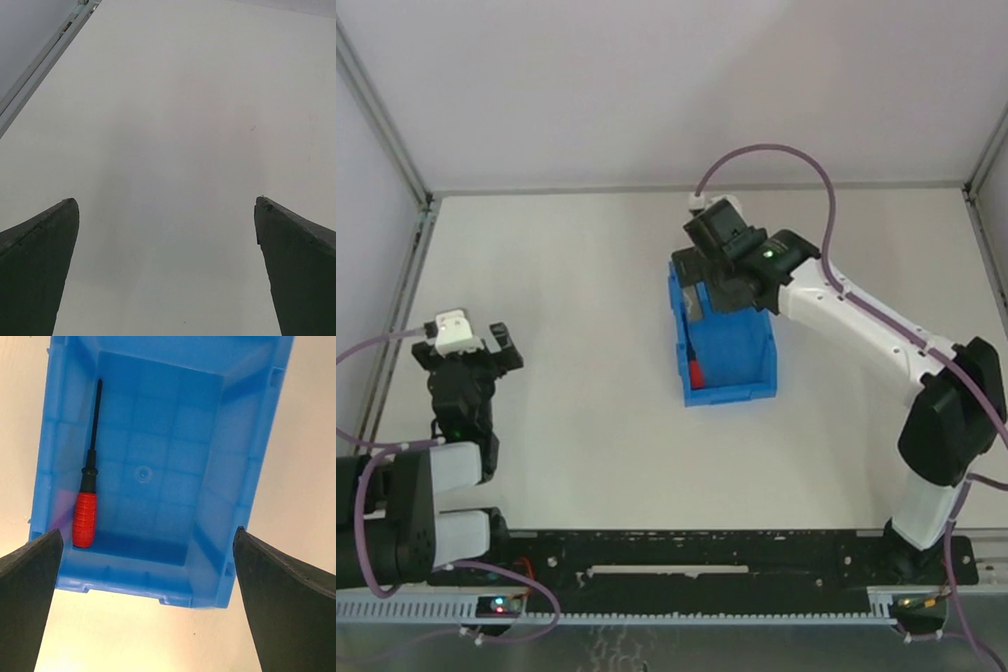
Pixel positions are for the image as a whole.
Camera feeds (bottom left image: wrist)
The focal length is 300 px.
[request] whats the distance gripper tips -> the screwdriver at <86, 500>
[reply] 16.5 cm
